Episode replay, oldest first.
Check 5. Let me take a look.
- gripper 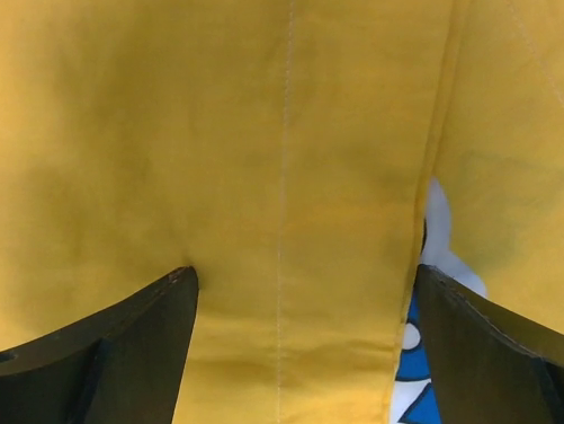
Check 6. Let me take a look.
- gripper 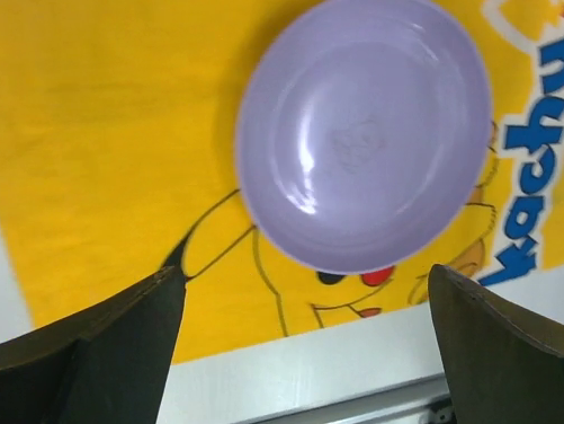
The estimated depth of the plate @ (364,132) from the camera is 32.7 centimeters.
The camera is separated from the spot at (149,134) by 28.5 centimeters.
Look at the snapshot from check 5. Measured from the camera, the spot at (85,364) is 7.7 centimeters away.
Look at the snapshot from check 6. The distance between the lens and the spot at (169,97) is 28.0 centimeters.
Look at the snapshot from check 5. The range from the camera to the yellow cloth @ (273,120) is 12.7 centimeters.
